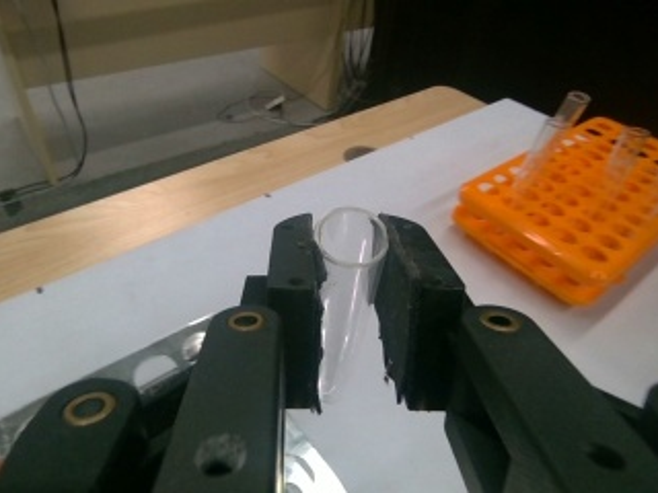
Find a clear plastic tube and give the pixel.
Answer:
(348,280)

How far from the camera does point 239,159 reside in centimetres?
47.8

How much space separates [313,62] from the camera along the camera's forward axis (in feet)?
6.07

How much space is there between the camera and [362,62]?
1.78 metres

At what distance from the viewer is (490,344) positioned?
70mm

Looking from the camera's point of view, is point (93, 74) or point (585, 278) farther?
point (93, 74)

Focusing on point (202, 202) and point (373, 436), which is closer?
point (373, 436)

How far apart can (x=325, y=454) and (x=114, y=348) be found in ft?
0.48

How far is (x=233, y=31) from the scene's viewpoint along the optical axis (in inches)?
58.30

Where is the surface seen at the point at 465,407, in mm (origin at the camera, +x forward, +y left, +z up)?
(78, -23, -28)

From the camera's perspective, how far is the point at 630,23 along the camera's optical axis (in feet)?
3.06

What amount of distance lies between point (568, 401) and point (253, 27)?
1677mm

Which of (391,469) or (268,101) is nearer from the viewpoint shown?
(391,469)

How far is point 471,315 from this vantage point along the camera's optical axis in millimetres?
77

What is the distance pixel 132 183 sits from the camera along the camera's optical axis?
1428mm

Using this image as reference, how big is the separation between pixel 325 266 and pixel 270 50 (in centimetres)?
219.2

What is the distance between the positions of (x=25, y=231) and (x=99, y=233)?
0.06m

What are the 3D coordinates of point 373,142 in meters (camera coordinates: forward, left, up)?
(0.532, -0.051, 0.123)
